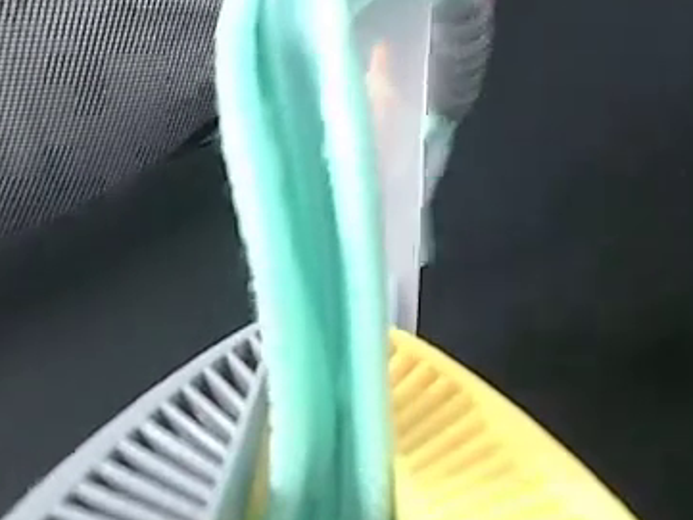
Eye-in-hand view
**Question:** Can you tell how far point (x=448, y=229) is from the camera? Give it in centimetres. Leave out the unit.
**Answer:** 36

**Question:** Looking at this photo, what's the depth of point (x=229, y=238)? Give it in centimetres. Leave out the unit.
**Answer:** 43

**Question:** how far point (x=448, y=229) from point (x=229, y=238)
Give it in centimetres. Leave out the unit.
**Answer:** 12

**Question:** Can you estimate how far point (x=619, y=244) is from point (x=636, y=286)? Give it in centimetres. Leave out the unit.
**Answer:** 2

**Question:** How far away from the viewer does point (x=546, y=292) sit? Give it in centimetres. Leave out the unit.
**Answer:** 32

**Question:** Work out how far point (x=523, y=148) is from the camera's viewpoint. Give it in centimetres. Leave out the unit.
**Answer:** 37

**Question:** Measure how far point (x=523, y=148) and point (x=482, y=342) are from each other. Give it in centimetres. Leave out the unit.
**Answer:** 10

**Question:** Tell me if point (x=482, y=342) is nearer to the camera than 10 cm. (Y/N)
**Answer:** N

